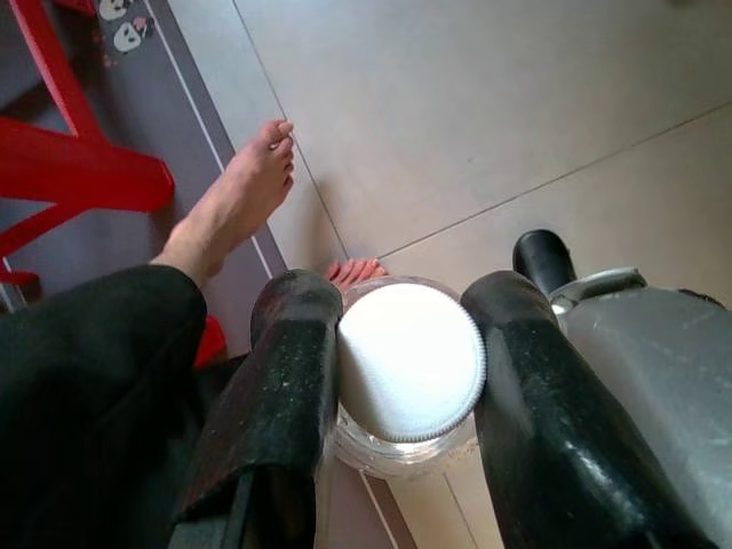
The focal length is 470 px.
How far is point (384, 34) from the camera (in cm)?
59.9
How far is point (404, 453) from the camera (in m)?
0.105
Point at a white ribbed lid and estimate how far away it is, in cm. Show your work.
Pixel: (410, 345)
Edges: (410, 283), (414, 440)
Span in the image = √((414 - 410)² + (440 - 283)²) = 157 px
Real span ≈ 2.8 cm
Depth = focal length × real span / span in the image = 470 × 2.8 / 157 = 8.4 cm
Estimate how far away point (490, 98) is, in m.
0.584
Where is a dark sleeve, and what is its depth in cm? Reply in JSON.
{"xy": [97, 357], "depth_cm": 24.8}
